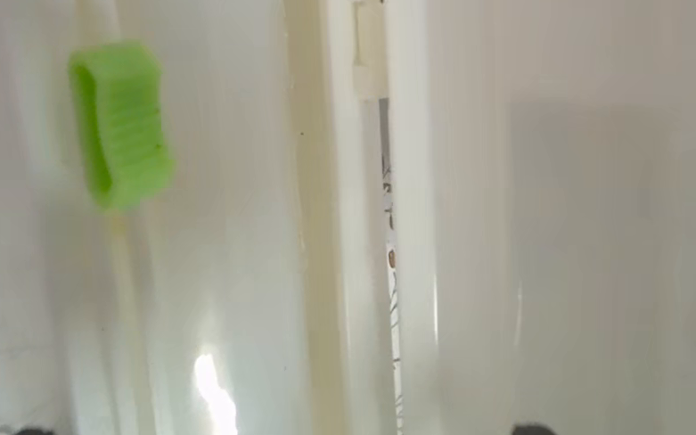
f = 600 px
**Determine whether the spot at pixel x=156, y=111 is located at a distance greater than 6 inches from the camera. Answer yes or no.**
no

**If I drew a straight line from the spot at pixel x=319, y=225 to the spot at pixel x=348, y=421, how long would it be? Answer in inches.**
1.7 inches

**Tell me: the spot at pixel x=132, y=82 or the spot at pixel x=319, y=225, which is nearer the camera?**
the spot at pixel x=132, y=82

**Give me the range from the camera to the spot at pixel x=90, y=8. Answer in inches.**
3.4 inches

**Tell me the distance between the camera and the spot at pixel x=348, y=421. Answer in inches.**
5.8 inches

**So how far is the spot at pixel x=132, y=82 from the spot at pixel x=90, y=8? Answer in inches.**
0.5 inches

**Report the point-to-point distance between the spot at pixel x=81, y=411 and the spot at pixel x=156, y=111. Answer in inches.**
1.8 inches

**Depth of the spot at pixel x=81, y=411 from the viewer? Answer in inches.**
3.8 inches

